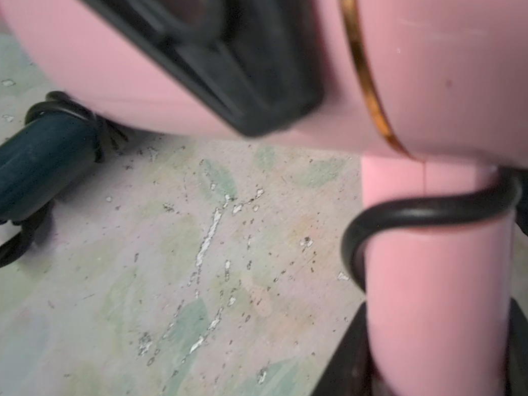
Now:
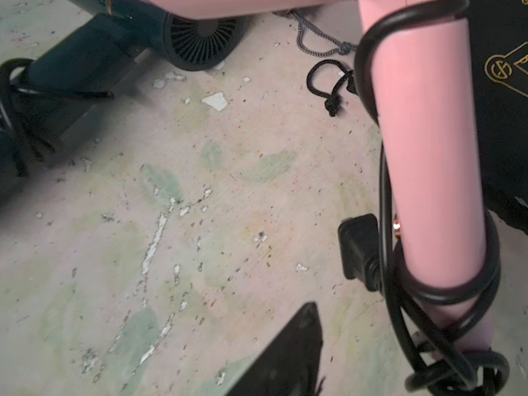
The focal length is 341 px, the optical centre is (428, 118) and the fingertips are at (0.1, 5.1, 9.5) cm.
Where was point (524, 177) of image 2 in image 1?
out of view
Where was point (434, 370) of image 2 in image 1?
out of view
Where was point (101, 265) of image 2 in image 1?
[160, 253]
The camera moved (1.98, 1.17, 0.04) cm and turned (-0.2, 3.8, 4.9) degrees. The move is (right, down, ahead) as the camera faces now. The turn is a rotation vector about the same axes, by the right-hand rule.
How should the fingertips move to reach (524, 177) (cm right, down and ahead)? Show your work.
Same point in image 1: out of view, so can't triangulate
Depth: about 25.6 cm
Right of the camera: about 7.1 cm
Down from the camera: about 4.1 cm
From the fingertips = (right, down, depth) - fingertips = (7.1, 4.1, 25.6) - (0.1, 5.1, 9.5) = (7.0, -1.0, 16.1) cm
Is that point where the fingertips would close? no
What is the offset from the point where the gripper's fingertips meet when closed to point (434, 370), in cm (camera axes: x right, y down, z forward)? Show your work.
Same point in image 1: out of view, so can't triangulate
Depth: about 13.2 cm
Right of the camera: about 0.2 cm
Down from the camera: about 9.1 cm
From the fingertips = (right, down, depth) - fingertips = (0.2, 9.1, 13.2) - (0.1, 5.1, 9.5) = (0.1, 4.0, 3.7) cm
Is that point where the fingertips would close? no
